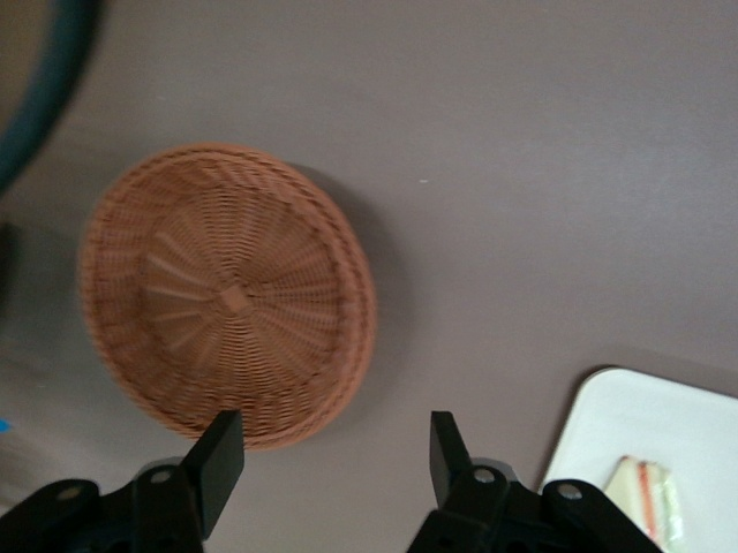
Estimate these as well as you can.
farther object (the spot at pixel (702, 149) | the tray at (624, 426)):
the tray at (624, 426)
line length the tray at (624, 426) to the basket at (225, 288):
0.405m
the sandwich at (648, 494) z distance from camera:
0.422m
